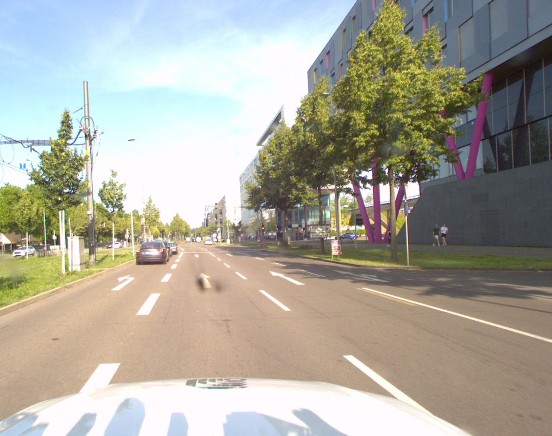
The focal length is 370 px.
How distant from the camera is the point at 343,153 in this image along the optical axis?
1913cm

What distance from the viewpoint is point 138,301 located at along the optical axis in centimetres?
893

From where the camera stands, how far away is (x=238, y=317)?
712cm

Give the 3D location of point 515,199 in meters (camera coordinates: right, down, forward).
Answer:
(14.63, -1.04, 26.71)

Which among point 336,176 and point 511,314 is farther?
point 336,176

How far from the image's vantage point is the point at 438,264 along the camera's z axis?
59.9ft

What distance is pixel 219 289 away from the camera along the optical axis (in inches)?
447

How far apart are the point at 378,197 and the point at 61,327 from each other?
134ft

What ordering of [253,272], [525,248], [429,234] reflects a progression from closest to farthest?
[253,272] → [525,248] → [429,234]

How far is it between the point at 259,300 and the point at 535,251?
2013 cm

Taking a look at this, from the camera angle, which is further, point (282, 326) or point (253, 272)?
point (253, 272)

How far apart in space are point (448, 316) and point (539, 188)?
70.7 feet

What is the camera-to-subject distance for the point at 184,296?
32.4 ft

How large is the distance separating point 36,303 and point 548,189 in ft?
88.2

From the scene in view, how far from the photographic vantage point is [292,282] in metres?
12.9

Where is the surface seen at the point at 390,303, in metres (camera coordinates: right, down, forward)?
(2.47, 1.92, 8.87)

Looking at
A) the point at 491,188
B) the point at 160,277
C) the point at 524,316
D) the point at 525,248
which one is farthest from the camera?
the point at 491,188

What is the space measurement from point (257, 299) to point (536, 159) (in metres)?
25.3

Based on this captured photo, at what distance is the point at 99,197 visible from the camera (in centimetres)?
2369

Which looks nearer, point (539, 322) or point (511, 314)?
point (539, 322)

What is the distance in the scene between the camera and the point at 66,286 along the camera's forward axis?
10618 mm

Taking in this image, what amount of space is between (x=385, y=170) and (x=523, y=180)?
11836 millimetres

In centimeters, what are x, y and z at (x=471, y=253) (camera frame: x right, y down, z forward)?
(1127, 215, 2464)
